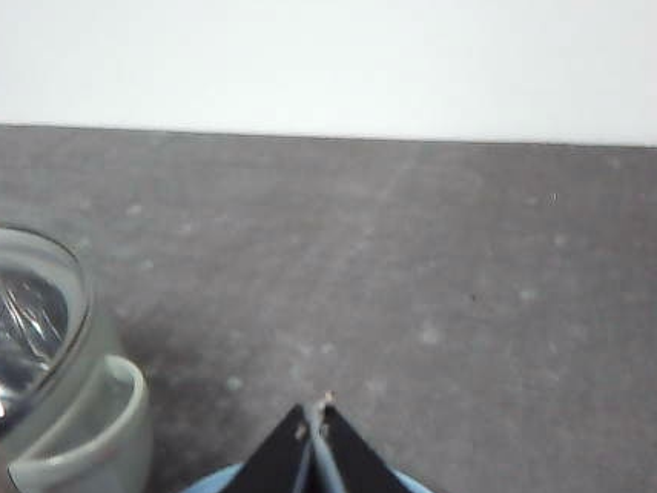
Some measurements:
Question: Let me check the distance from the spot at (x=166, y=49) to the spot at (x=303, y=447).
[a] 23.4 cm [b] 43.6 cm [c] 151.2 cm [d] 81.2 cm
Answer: d

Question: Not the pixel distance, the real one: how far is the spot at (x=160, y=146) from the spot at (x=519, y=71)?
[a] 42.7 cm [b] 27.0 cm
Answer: a

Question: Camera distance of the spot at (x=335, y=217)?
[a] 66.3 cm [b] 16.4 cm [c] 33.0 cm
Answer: a

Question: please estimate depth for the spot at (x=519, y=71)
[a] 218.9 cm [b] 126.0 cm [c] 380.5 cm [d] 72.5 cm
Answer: d

